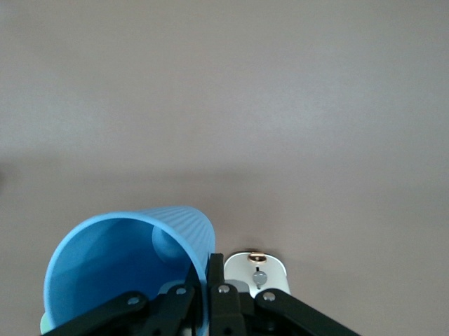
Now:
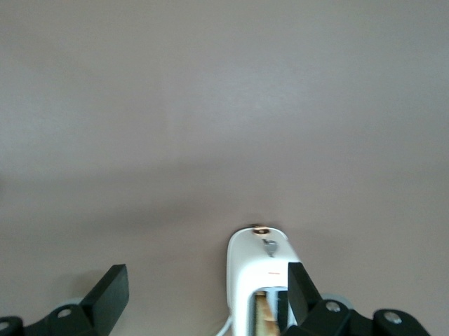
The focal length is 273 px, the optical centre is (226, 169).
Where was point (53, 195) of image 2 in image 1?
[61, 194]
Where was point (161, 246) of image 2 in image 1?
hidden
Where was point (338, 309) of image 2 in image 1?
on the gripper
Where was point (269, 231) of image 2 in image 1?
[265, 259]
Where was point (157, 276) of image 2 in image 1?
hidden
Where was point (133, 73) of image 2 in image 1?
[147, 84]
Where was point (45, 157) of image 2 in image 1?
[57, 157]
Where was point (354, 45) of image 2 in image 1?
[377, 72]
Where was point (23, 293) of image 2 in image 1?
[24, 285]
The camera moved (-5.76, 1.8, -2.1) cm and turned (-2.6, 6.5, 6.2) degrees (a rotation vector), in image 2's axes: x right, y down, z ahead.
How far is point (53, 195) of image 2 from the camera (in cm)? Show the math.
Same point in image 1: (61, 194)
Lens distortion: small
Corrected for the turn = (61, 194) rotated by (2.6, -6.5, -6.2) degrees = (20, 204)
Shift in x = 20 - 53 = -33 px
Pixels from centre = 20 - 226 = -206 px
Depth = (focal length × move right - pixels from centre × move ahead) / shift = (273 × (-5.76) - (-206) × (-2.1)) / (-33) = (-1572.48 - 432.6) / (-33) = -2005.08 / (-33) = 60.8 cm
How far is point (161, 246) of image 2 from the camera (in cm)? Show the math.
Same point in image 1: hidden, so can't triangulate
Depth by eye ≈ 62.8 cm
